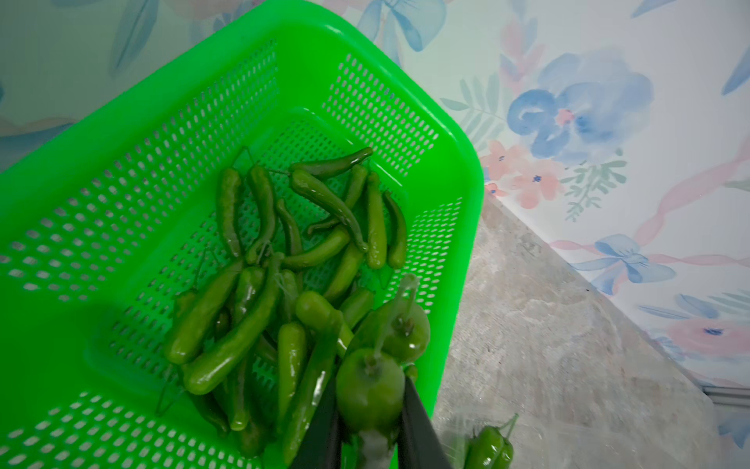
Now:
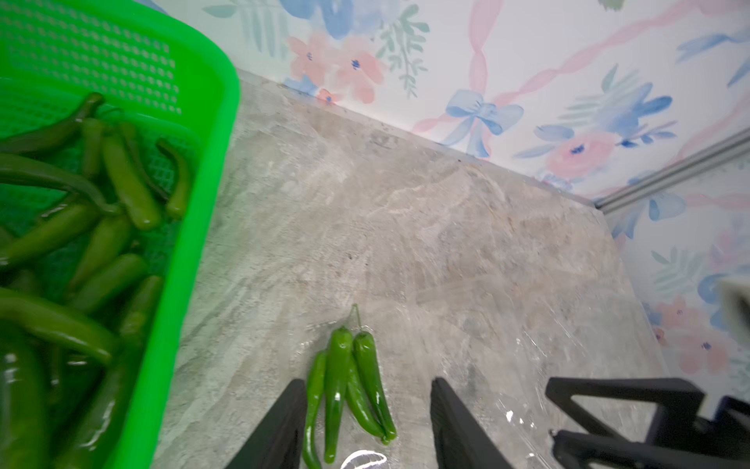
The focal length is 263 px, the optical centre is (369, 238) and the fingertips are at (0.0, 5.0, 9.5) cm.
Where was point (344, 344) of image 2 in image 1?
[496, 447]
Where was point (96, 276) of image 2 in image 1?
[348, 298]
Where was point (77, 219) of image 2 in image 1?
[339, 245]
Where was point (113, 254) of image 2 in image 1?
[350, 281]
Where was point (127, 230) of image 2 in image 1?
[360, 263]
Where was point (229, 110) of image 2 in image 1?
[476, 204]
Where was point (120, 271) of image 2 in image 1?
[365, 303]
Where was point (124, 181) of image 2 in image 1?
[376, 226]
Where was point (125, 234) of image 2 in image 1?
[358, 267]
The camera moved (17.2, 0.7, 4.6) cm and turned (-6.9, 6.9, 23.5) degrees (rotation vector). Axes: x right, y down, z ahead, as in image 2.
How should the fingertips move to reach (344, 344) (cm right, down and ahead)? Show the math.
In image 1: (496, 447)
Lens distortion: small
Without the rotation = (496, 447) rotated by (6.9, -6.9, -23.5) degrees = (509, 338)
Parallax in x = 509 - 344 = 165 px
Pixels from centre = 509 - 369 = 140 px
Depth = (focal length * move right - pixels from centre * move ahead) / parallax = (263 * 17.2 - 140 * 4.6) / 165 = (4523.6 - 644) / 165 = 3879.6 / 165 = 23.5 cm
Right of the camera ≈ -2.3 cm
Down from the camera ≈ 8.9 cm
From the fingertips = (right, down, depth) - fingertips = (-2.3, 8.9, 23.5) - (0.0, 5.0, 9.5) = (-2.3, 3.9, 14.0) cm
Would the fingertips close on that exact spot? no
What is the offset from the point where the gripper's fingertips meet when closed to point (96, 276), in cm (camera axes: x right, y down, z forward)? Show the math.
In image 1: (348, 298)
Lens distortion: small
Without the rotation = (348, 298) rotated by (6.9, -6.9, -23.5) degrees = (337, 276)
Parallax in x = 337 - 96 = 241 px
Pixels from centre = 337 - 369 = -32 px
Depth = (focal length * move right - pixels from centre * move ahead) / parallax = (263 * 17.2 - (-32) * 4.6) / 241 = (4523.6 - (-147.2)) / 241 = 4670.8 / 241 = 19.4 cm
Right of the camera ≈ -20.3 cm
Down from the camera ≈ 2.6 cm
From the fingertips = (right, down, depth) - fingertips = (-20.3, 2.6, 19.4) - (0.0, 5.0, 9.5) = (-20.3, -2.4, 9.9) cm
Would the fingertips close on that exact spot? no
